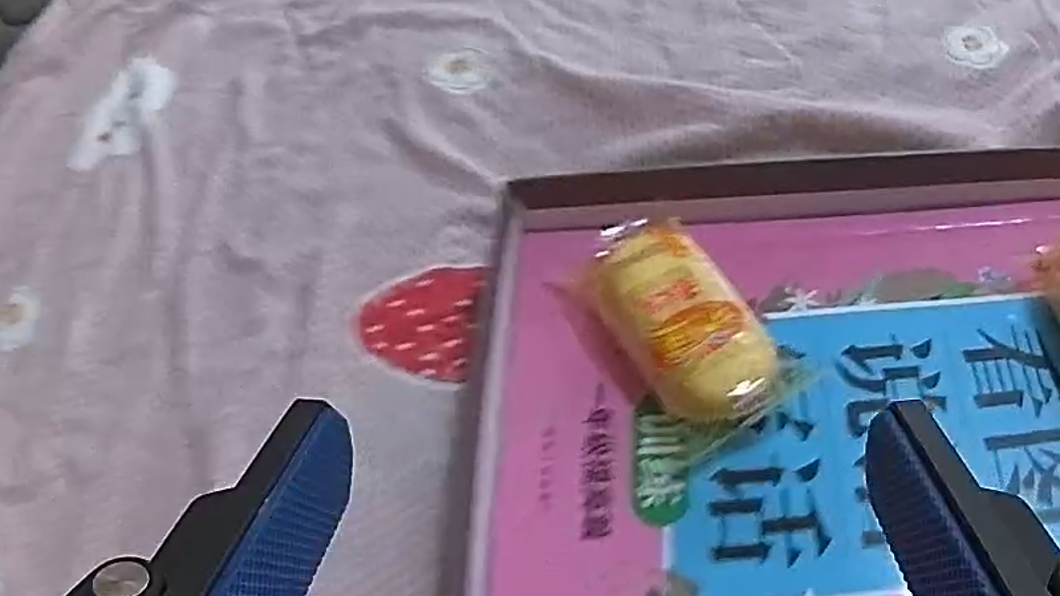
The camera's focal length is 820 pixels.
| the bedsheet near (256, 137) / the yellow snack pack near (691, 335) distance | 26.8cm |
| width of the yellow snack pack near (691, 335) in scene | 4.5cm |
